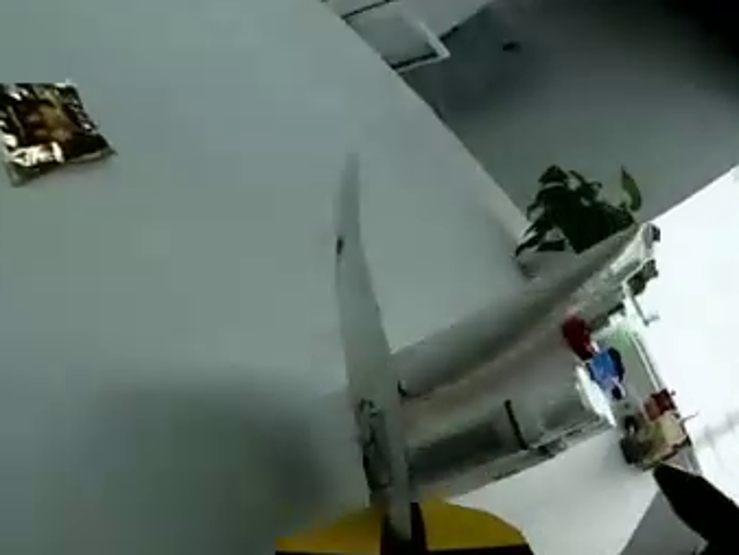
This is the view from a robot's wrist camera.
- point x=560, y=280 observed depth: 0.205 meters
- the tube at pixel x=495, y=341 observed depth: 0.227 meters
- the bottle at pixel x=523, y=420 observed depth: 0.216 meters
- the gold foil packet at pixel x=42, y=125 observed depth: 0.178 meters
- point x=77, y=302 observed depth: 0.159 meters
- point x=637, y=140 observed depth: 2.405 meters
